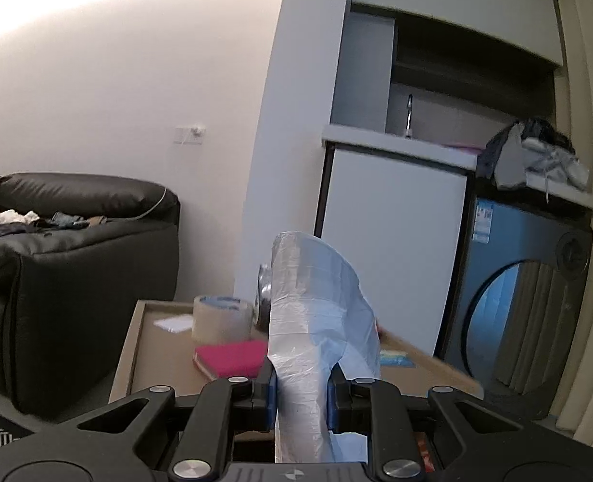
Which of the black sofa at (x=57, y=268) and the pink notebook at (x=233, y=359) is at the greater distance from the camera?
Farther: the black sofa

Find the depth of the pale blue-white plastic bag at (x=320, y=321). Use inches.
About 5.2 inches from the camera.

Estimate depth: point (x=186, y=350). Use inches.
Roughly 17.4 inches.

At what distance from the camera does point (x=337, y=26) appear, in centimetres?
120.2 centimetres.

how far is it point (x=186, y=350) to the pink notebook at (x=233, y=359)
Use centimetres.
Around 8.2 centimetres, point to point.

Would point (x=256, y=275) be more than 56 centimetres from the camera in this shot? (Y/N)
Y

